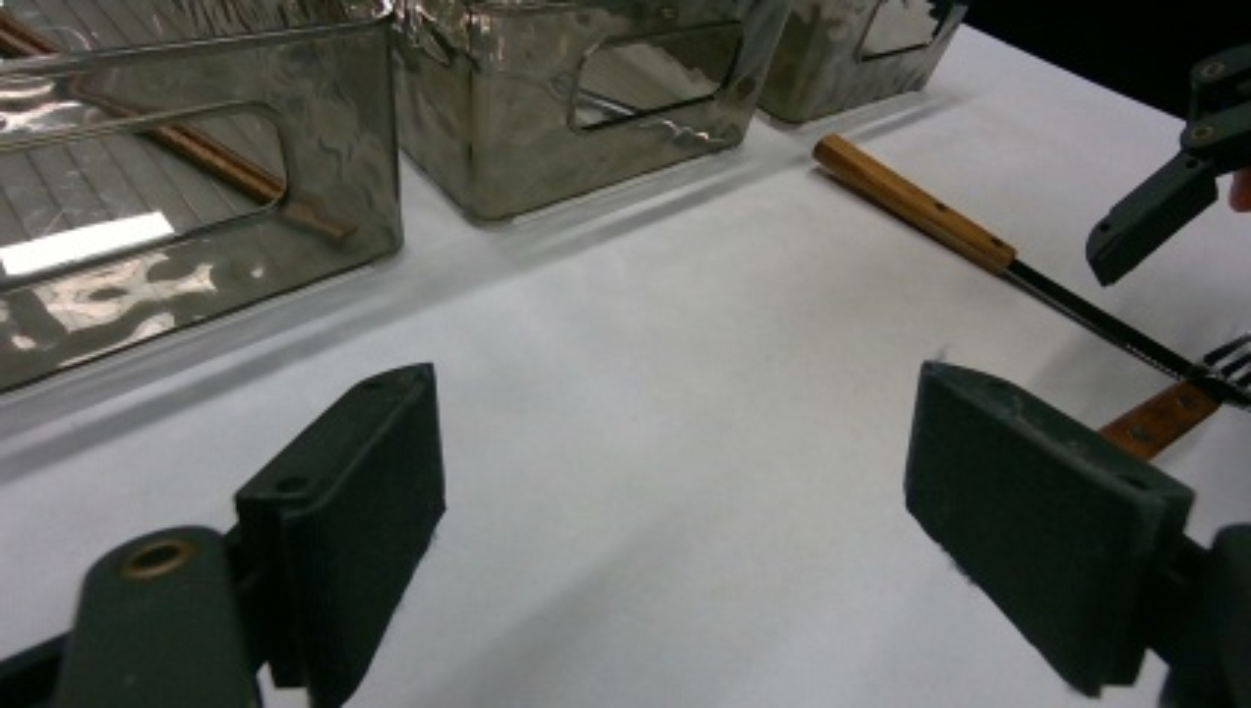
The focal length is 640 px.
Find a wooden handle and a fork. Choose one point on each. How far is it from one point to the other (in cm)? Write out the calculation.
Wooden handle: pixel (857, 169), depth ≈ 28.6 cm
Fork: pixel (1166, 417), depth ≈ 19.6 cm
Gap in the image plane ≈ 12.0 cm
Depth gap = 28.6 - 19.6 = 9.0 cm
Straight-line distance = sqrt(gap in the image plane^2 + depth gap^2) = sqrt(12.0^2 + 9.0^2) = 15.0 cm
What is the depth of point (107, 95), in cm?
12.7
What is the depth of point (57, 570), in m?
0.129
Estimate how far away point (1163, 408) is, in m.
0.198
